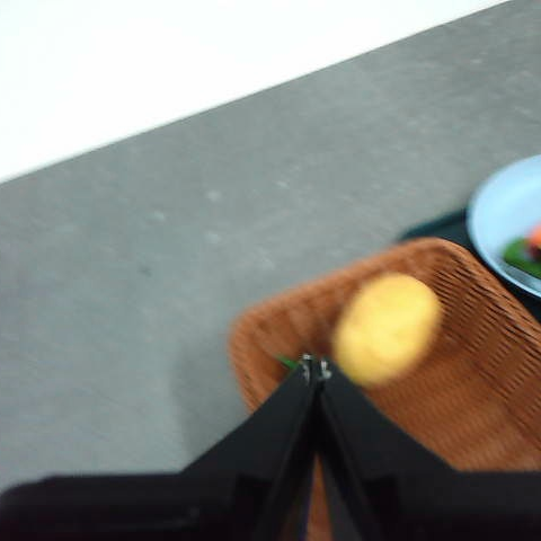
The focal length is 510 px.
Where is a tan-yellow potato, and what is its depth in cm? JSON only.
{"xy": [387, 329], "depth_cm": 35.1}
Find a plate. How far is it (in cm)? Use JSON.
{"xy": [534, 188], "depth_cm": 51.5}
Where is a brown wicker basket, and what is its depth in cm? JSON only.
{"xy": [504, 402], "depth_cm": 36.3}
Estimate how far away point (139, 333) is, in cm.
47.7
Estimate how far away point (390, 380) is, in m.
0.39
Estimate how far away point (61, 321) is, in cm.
50.1
